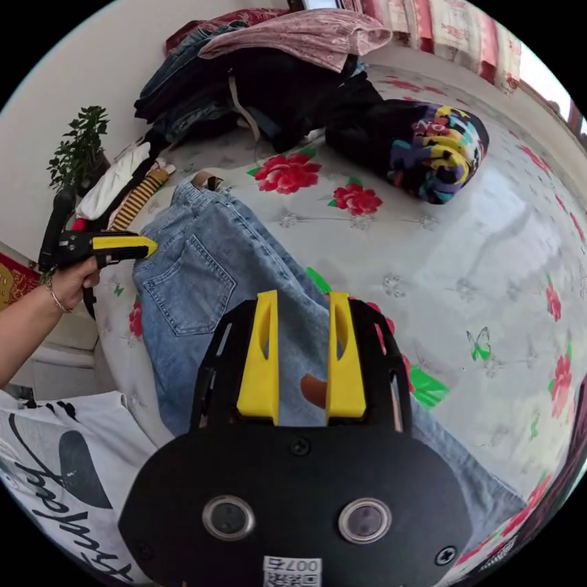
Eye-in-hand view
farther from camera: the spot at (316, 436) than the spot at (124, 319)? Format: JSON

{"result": false}

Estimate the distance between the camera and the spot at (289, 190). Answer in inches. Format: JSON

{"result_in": 14.3}

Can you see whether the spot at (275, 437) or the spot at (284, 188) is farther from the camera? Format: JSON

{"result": "spot at (284, 188)"}

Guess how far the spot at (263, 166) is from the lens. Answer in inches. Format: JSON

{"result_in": 16.2}

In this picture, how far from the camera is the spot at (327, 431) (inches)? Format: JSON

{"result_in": 1.8}

